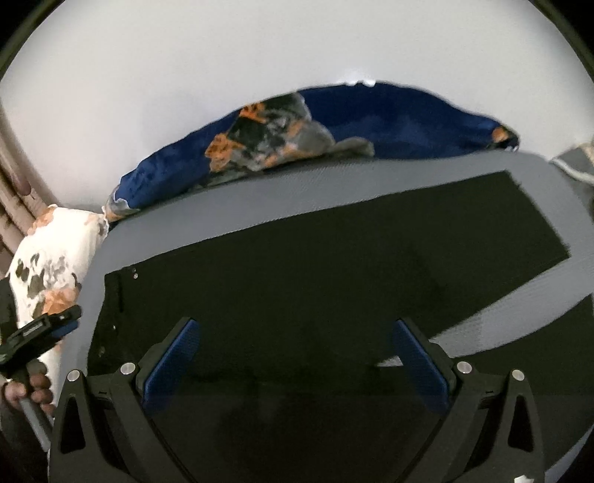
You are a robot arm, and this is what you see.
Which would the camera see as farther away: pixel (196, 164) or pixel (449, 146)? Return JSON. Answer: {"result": "pixel (196, 164)"}
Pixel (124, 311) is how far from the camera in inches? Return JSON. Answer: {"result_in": 10.8}
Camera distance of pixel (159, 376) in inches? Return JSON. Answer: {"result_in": 2.6}
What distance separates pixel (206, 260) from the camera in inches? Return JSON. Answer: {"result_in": 11.9}
